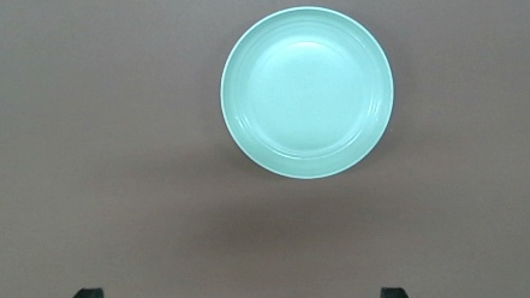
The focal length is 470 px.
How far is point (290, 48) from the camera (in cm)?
54.3
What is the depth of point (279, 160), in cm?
55.2
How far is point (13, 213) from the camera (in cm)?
59.0
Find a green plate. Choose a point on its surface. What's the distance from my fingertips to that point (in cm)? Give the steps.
Where the fingertips would meet: at (243, 297), depth ≈ 16.4 cm
Green plate: at (308, 75), depth ≈ 54.8 cm
Ahead = object depth − fingertip depth = 54.8 − 16.4 = 38.4 cm
Right of the fingertips ≈ 5.2 cm
Down from the fingertips ≈ -11.7 cm
Distance = √(ahead² + right² + down²) = √(38.4² + 5.2² + (-11.7)²) = 40.5 cm
